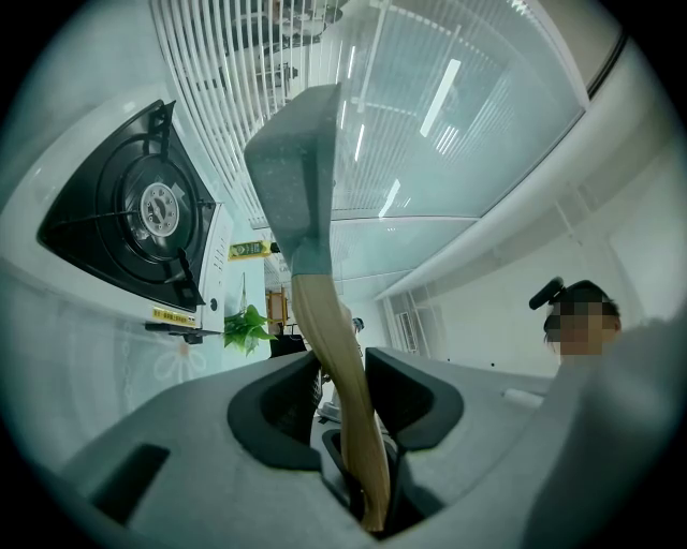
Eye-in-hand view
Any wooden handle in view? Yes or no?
yes

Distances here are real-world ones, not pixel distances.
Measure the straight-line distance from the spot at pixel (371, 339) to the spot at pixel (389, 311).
0.8 m

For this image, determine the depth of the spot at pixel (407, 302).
3.6 m

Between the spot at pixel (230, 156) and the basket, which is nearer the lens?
can't see any basket

